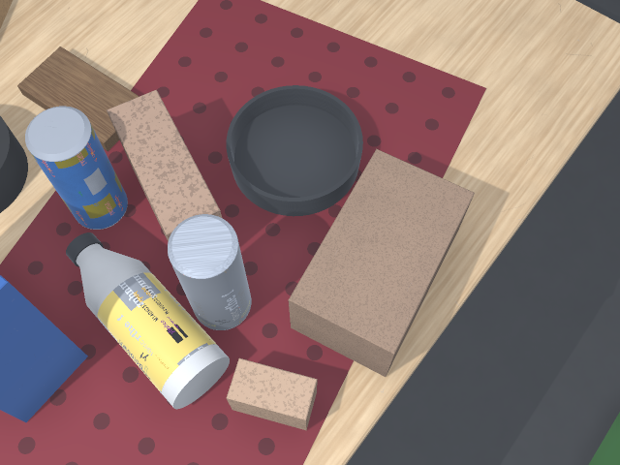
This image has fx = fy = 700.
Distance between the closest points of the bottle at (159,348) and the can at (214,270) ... 0.5 centimetres
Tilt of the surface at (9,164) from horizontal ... 89°
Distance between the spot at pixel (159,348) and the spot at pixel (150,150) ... 16.9 centimetres
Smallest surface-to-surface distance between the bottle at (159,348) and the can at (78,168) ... 1.8 centimetres
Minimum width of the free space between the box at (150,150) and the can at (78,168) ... 1.7 centimetres
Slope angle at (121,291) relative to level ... 2°
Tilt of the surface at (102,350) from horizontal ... 0°
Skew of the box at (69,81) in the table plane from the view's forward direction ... 54°
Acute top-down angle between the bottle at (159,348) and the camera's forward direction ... 43°
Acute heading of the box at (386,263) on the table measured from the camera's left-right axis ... 62°
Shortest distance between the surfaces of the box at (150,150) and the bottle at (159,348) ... 2.3 centimetres
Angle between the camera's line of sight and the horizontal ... 65°
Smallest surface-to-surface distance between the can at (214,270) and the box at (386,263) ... 4.0 centimetres
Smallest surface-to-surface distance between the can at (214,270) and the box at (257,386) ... 4.1 centimetres
